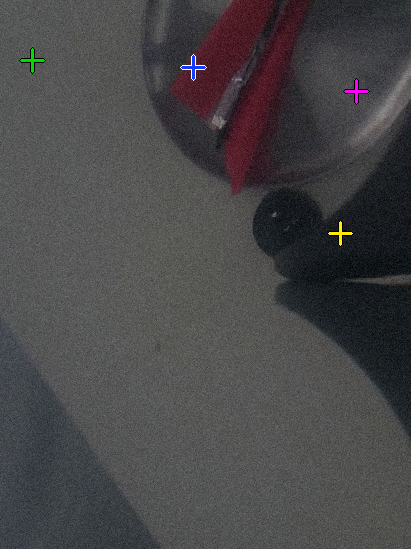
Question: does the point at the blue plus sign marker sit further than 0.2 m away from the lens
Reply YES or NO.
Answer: YES

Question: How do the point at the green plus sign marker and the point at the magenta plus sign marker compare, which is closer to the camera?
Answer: The point at the magenta plus sign marker

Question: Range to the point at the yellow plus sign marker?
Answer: ~0.085 m

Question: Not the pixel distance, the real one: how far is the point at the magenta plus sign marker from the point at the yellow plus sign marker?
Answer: ~0.362 m

